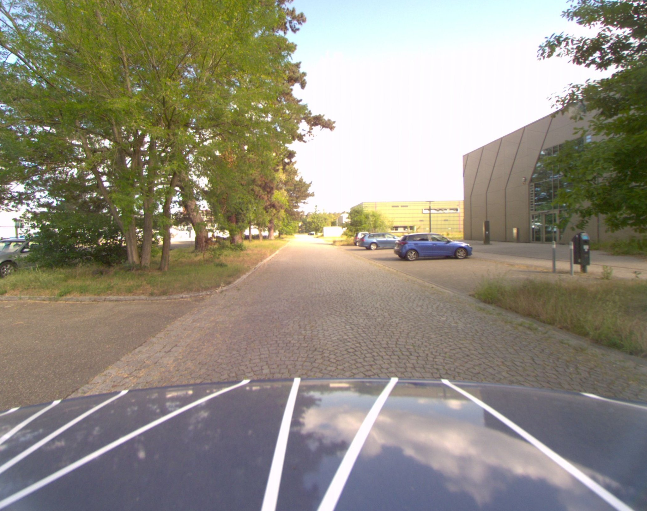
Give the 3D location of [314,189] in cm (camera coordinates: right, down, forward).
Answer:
(-178, -1135, 4898)

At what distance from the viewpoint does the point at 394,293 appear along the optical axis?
8.15 m

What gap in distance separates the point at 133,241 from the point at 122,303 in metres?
3.30

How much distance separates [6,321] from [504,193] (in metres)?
33.3

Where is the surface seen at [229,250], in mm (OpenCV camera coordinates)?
(-6119, -346, 17970)

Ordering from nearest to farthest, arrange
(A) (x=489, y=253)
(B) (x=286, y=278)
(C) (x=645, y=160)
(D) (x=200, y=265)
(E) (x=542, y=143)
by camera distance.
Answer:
(C) (x=645, y=160) → (B) (x=286, y=278) → (D) (x=200, y=265) → (A) (x=489, y=253) → (E) (x=542, y=143)

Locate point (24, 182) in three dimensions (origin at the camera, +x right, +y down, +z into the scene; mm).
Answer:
(-9165, -2221, 7851)

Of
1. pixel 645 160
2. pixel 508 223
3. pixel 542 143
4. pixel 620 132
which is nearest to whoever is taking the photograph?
pixel 645 160

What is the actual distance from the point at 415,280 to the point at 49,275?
11.9 meters

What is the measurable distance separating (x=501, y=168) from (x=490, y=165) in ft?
5.33

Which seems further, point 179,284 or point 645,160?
point 179,284

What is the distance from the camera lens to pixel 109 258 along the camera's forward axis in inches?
380

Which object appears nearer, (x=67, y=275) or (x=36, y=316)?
(x=36, y=316)

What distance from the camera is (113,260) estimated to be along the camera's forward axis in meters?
9.51

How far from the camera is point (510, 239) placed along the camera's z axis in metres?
27.9

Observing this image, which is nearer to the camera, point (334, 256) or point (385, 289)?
point (385, 289)

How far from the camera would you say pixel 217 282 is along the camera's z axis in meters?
8.85

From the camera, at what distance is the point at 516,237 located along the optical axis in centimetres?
2604

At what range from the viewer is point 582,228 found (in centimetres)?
617

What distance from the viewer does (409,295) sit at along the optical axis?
8.03m

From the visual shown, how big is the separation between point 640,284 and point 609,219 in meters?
3.67

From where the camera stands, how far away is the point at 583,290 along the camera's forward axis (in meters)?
7.80

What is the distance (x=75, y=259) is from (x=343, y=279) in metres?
9.06
